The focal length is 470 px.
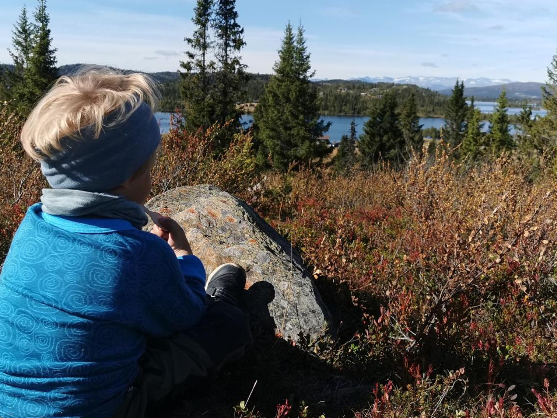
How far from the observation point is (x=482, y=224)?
10.5 ft

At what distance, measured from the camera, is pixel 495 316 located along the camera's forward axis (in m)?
3.91

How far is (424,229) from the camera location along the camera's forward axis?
14.2 feet

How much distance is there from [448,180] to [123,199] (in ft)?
16.1

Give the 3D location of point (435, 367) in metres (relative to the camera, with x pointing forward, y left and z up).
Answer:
(3.04, -1.00, -1.00)

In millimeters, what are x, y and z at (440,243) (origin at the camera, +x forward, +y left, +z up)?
(3933, -1350, -281)

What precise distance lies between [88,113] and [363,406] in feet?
6.62

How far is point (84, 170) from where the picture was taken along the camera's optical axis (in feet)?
5.89

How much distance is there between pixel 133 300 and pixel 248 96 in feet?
98.0

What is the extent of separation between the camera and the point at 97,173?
1.81 metres

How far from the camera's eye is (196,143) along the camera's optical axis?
7.24 m

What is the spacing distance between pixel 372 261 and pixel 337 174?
10504 mm

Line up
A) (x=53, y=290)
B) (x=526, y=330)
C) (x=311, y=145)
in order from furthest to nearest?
(x=311, y=145) → (x=526, y=330) → (x=53, y=290)

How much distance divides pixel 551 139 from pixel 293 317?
4358 cm

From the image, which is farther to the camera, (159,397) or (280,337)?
(280,337)

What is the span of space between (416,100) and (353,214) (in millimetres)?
50993

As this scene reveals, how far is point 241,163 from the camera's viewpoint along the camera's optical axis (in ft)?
26.1

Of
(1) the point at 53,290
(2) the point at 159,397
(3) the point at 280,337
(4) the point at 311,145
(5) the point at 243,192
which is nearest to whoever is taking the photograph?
(1) the point at 53,290

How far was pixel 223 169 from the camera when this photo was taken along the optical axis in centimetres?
744

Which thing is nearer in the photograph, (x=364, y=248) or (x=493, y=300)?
(x=493, y=300)

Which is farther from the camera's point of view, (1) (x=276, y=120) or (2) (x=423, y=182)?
(1) (x=276, y=120)

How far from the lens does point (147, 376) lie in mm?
2074

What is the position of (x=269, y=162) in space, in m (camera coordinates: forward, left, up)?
(34.21, 0.66, 3.40)
